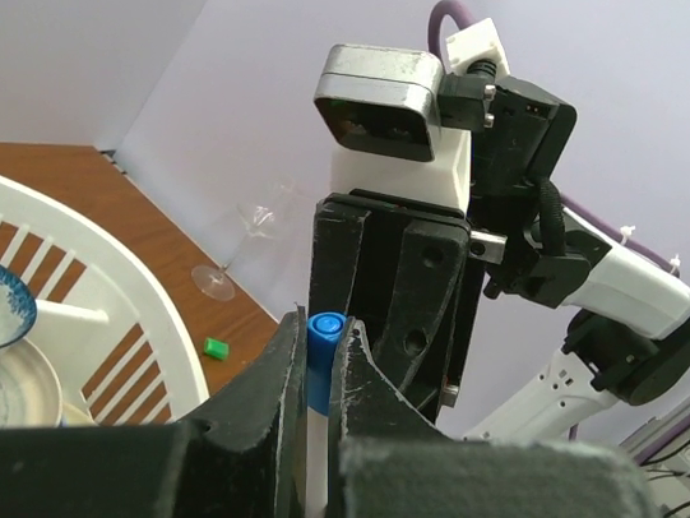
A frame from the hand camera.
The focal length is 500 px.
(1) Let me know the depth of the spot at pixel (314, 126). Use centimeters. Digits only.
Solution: 85.6
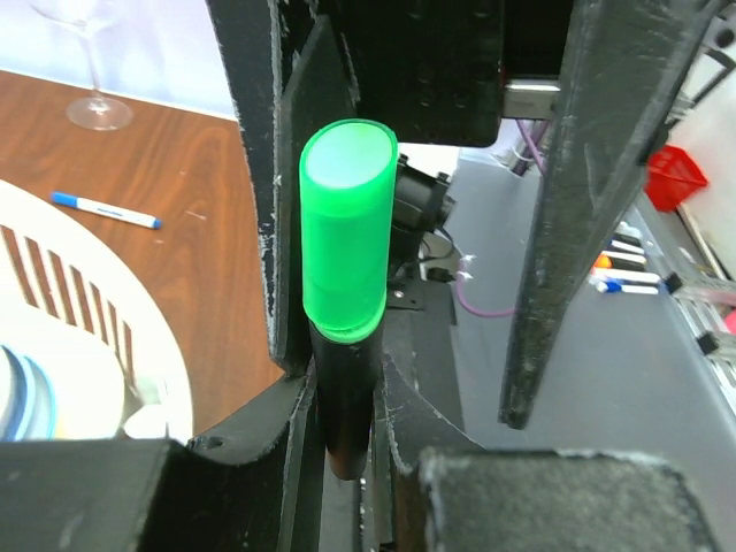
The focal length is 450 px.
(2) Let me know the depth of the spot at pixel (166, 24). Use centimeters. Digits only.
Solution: 66.5
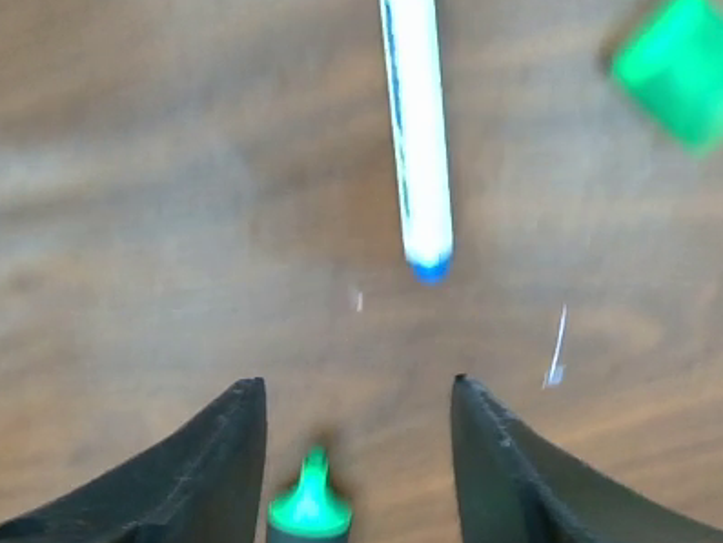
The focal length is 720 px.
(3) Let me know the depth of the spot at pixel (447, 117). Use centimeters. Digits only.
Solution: 18.8
